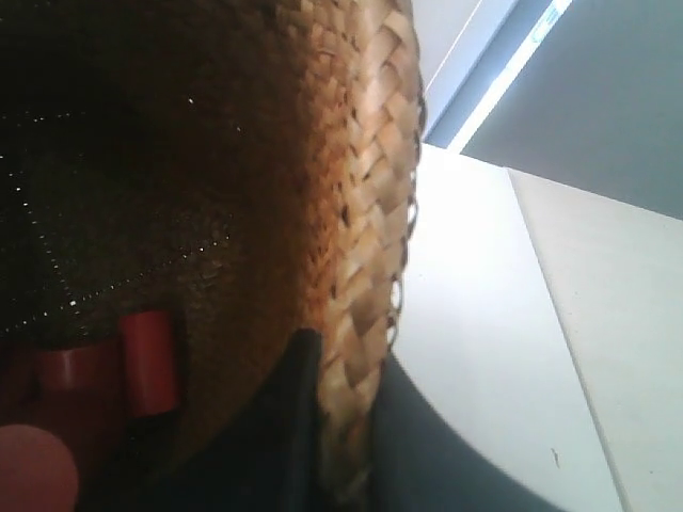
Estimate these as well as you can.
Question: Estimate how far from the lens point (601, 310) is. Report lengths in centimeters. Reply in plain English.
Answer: Along the camera's viewing axis, point (601, 310) is 55 centimeters out.

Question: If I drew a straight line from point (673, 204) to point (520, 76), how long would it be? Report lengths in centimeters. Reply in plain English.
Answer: The vector from point (673, 204) to point (520, 76) has a length of 49 centimeters.

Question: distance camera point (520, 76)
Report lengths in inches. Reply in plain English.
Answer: The z-distance from the camera to point (520, 76) is 37 inches.

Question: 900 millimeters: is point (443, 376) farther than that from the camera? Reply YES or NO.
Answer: NO

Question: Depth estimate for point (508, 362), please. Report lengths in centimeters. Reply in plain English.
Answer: In camera coordinates, point (508, 362) has a depth of 46 centimeters.

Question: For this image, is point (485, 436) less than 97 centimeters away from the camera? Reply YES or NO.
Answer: YES

